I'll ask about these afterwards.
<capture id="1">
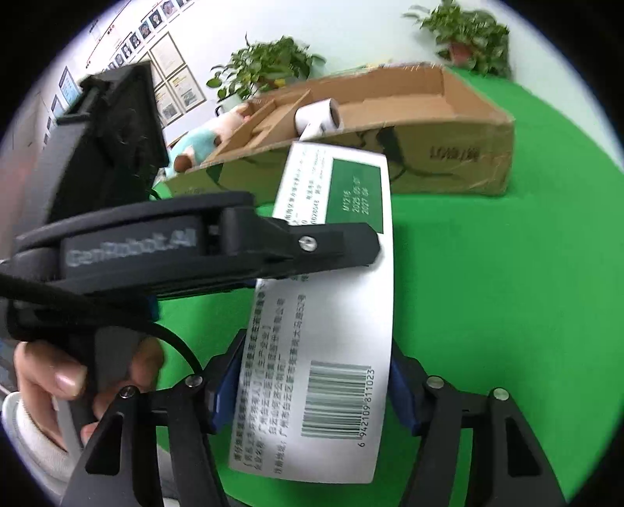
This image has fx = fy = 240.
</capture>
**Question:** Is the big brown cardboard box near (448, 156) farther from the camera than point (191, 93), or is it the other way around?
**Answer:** Point (191, 93).

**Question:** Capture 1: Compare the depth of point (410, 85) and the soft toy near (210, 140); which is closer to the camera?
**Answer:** The soft toy near (210, 140).

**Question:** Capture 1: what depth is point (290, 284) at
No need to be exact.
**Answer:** 10 centimeters.

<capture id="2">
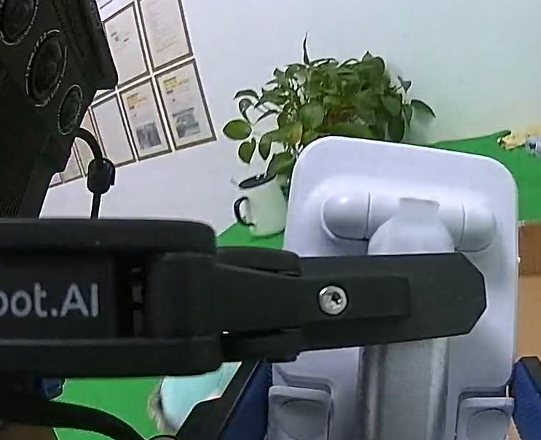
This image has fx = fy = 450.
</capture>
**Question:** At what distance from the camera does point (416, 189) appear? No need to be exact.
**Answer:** 11 centimeters.

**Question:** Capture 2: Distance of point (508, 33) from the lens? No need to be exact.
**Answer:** 99 centimeters.

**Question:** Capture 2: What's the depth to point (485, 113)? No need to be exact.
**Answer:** 112 centimeters.

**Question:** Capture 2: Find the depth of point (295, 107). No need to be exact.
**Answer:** 121 centimeters.

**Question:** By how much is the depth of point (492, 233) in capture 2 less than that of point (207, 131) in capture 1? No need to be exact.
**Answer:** 16 centimeters.

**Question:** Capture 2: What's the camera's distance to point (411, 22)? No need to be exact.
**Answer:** 113 centimeters.

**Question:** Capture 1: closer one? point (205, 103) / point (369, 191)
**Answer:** Point (369, 191).

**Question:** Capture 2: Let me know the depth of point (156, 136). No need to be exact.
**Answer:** 188 centimeters.

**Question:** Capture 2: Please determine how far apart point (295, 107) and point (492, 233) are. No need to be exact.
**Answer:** 115 centimeters.

